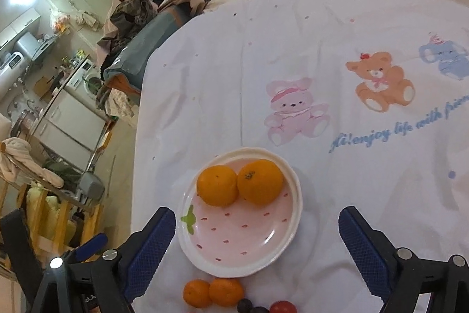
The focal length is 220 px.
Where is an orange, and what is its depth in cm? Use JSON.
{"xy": [217, 189], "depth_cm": 29.8}
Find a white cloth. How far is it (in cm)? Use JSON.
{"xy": [219, 64], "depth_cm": 52.0}
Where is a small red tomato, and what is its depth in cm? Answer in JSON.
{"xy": [282, 312], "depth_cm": 19.3}
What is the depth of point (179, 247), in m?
0.300
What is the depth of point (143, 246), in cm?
7.6
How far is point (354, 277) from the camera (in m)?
0.194
